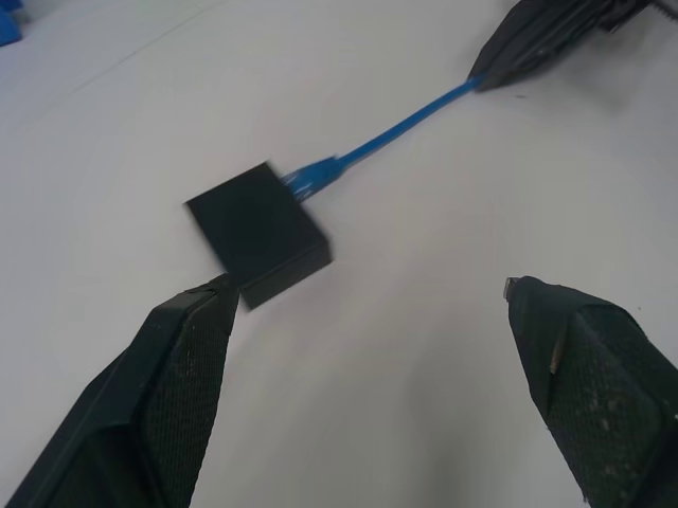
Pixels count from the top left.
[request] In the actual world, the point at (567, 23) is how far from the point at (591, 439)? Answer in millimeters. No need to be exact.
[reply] 221 mm
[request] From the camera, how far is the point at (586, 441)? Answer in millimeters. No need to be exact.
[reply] 69 mm
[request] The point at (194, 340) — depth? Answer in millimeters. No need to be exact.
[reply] 74 mm
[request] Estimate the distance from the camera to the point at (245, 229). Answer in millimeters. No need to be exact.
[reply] 175 mm
